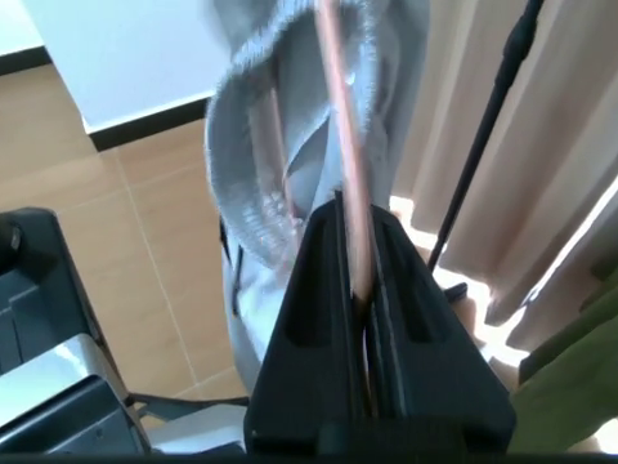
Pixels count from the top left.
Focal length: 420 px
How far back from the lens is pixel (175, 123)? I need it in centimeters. 171.4 centimeters
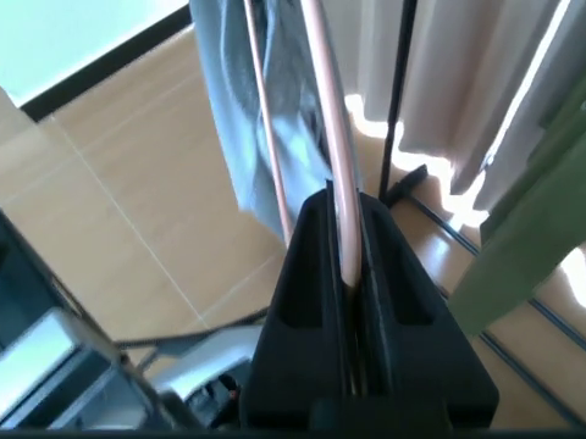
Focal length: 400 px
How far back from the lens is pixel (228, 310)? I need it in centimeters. 112.6 centimeters
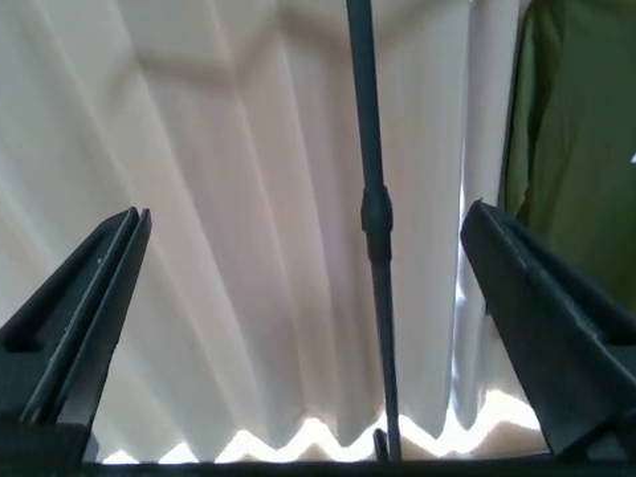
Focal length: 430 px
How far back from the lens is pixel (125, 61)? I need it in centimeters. 46.5 centimeters
